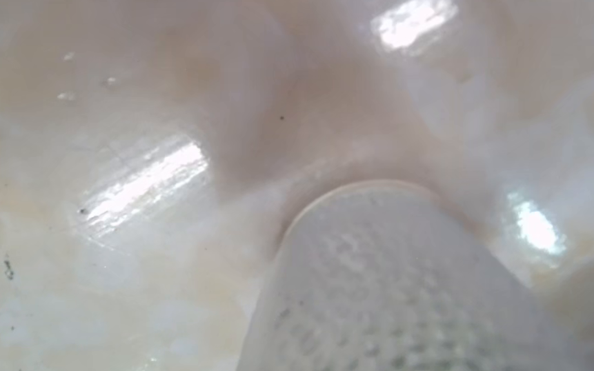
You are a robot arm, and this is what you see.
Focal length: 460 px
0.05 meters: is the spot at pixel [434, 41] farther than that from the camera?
Yes
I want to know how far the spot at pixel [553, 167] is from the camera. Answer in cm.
It's 12.0 centimeters away.
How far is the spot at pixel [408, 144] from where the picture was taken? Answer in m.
About 0.112 meters from the camera.
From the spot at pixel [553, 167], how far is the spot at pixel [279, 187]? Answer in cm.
approx 6.4 centimeters
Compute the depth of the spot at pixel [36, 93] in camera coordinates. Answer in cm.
Around 9.5 centimeters.
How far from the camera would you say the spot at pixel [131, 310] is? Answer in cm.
It's 13.6 centimeters away.
